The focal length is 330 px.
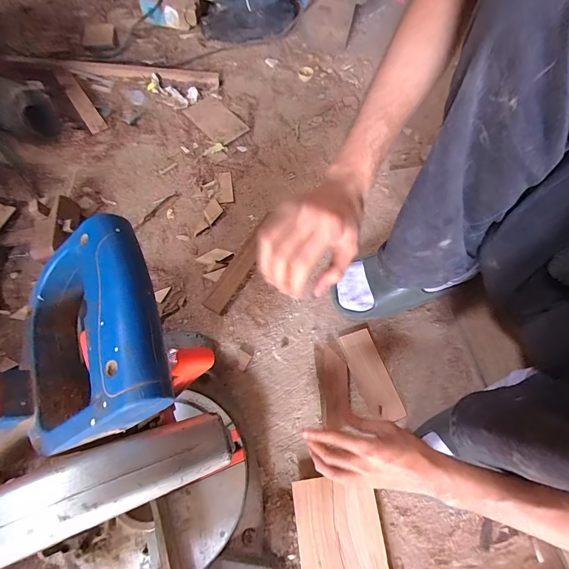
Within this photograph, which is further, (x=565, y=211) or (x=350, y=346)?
(x=350, y=346)

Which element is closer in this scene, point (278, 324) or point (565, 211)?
point (565, 211)

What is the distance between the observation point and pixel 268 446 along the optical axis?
0.483 meters

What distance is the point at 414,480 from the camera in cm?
39.4

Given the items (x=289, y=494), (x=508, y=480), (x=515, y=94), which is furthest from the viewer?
(x=289, y=494)

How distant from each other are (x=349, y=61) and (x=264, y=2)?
0.247m

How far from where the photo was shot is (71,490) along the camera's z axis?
183 millimetres

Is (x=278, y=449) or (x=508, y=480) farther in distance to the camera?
(x=278, y=449)

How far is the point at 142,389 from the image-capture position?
0.570 feet

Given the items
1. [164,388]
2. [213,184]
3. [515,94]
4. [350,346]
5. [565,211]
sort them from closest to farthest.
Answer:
[164,388], [515,94], [565,211], [350,346], [213,184]

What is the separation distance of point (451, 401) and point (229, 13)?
102.1cm

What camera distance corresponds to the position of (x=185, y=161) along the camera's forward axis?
71.2 cm

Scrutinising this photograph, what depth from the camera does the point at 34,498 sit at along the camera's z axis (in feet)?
0.591

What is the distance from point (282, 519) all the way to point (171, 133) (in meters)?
0.766

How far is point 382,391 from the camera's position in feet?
1.707

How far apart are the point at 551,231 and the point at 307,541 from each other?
1.522 ft

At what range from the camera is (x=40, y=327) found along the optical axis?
0.242 m

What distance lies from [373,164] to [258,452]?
0.414m

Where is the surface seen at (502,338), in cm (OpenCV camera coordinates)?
(36.5, 9.0, 55.3)

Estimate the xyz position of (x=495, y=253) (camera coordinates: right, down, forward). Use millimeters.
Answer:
(256, -37, 400)

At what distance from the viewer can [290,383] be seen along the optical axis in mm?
525

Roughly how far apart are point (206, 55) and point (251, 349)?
2.557 ft

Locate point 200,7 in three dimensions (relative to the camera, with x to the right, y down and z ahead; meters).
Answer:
(-0.222, -0.735, 0.874)
